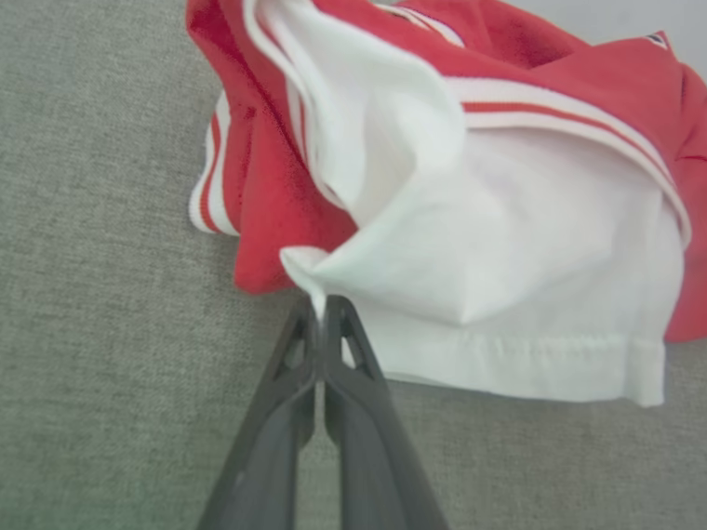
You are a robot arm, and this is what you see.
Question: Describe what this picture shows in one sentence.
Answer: A dark gripper holds the edge of a piece of white fabric next to crumpled red fabric with white stripes, all on a gray surface.

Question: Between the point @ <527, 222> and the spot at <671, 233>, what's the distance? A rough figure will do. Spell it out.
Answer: fifty-one millimetres

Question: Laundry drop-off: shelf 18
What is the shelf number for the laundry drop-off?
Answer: Shelf 18

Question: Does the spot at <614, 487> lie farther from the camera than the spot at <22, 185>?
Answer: yes

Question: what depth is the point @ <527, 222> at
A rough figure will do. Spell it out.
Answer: one hundred fifteen millimetres

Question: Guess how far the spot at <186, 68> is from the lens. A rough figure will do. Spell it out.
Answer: one hundred fifty-eight millimetres

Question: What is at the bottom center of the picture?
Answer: It is a dark two-fingered gripper.

